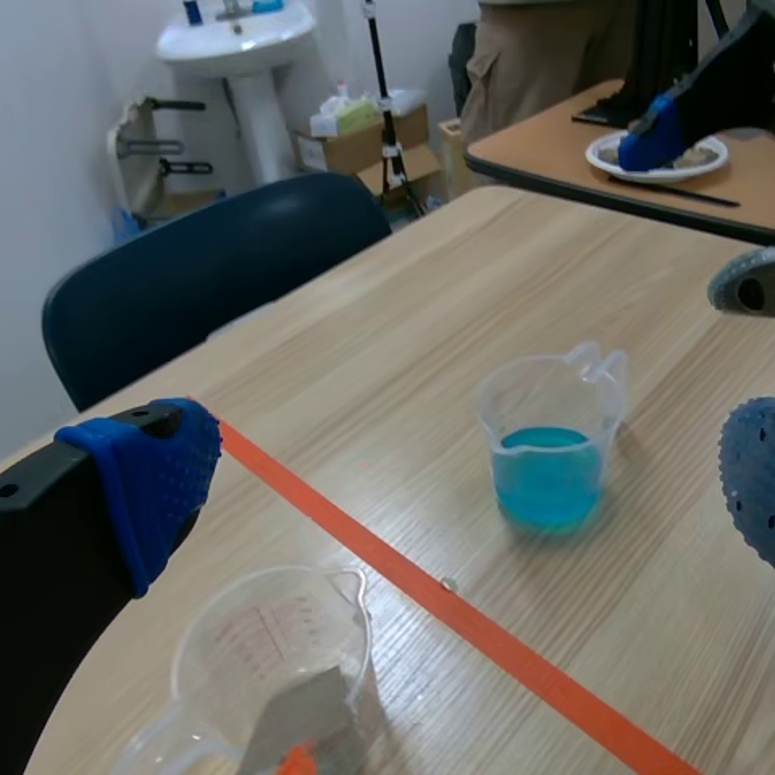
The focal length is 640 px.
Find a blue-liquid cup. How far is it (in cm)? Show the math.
Pixel: (552, 410)
Edge pixels: (552, 356), (552, 532)
Size in the image = 532 − 356 = 176 px
Real size ≈ 12.1 cm
Depth = focal length × real size ÷ size in the image = 640 × 12.1 ÷ 176 = 44.0 cm
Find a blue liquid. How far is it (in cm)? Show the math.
Pixel: (549, 491)
Edge pixels: (494, 479), (599, 479)
Size in the image = 599 − 494 = 105 px
Real size ≈ 6.8 cm
Depth = focal length × real size ÷ size in the image = 640 × 6.8 ÷ 105 = 41.4 cm
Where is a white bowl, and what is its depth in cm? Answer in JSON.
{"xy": [722, 149], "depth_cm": 83.6}
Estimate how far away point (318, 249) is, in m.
0.806
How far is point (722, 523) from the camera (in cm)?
42.0
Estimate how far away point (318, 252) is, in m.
0.807
